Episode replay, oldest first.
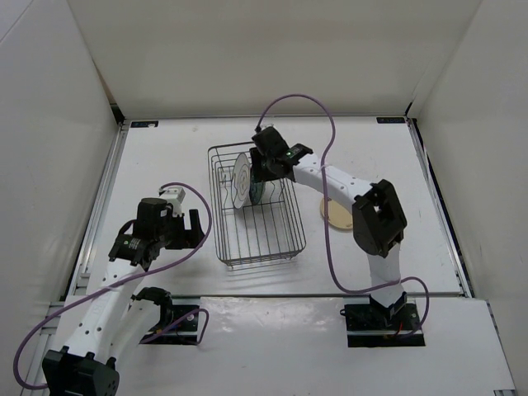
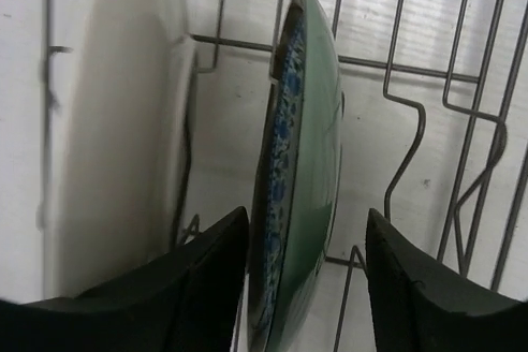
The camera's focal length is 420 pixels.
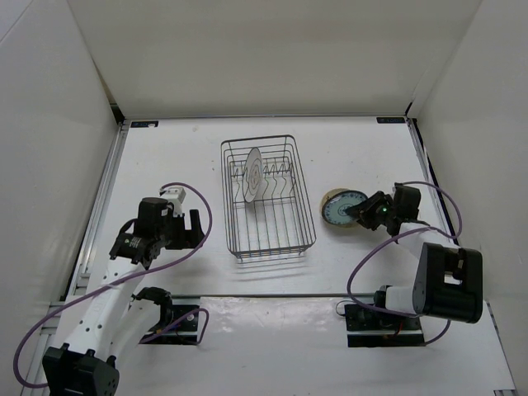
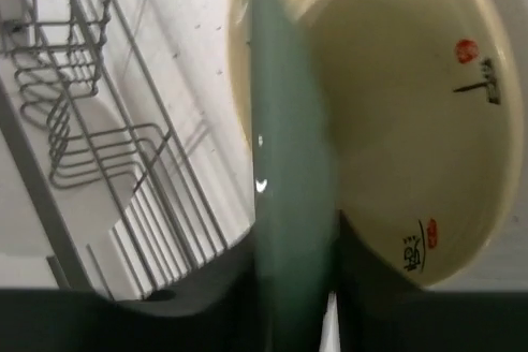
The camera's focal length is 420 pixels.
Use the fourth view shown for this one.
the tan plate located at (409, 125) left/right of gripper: right
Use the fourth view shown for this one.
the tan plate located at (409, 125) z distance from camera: 6.0 inches
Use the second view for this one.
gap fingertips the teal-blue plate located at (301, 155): 1.4 inches
